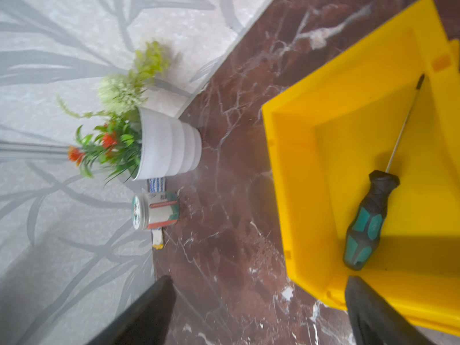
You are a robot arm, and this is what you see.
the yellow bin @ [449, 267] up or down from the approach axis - down
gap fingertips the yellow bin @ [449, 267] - 15 centimetres
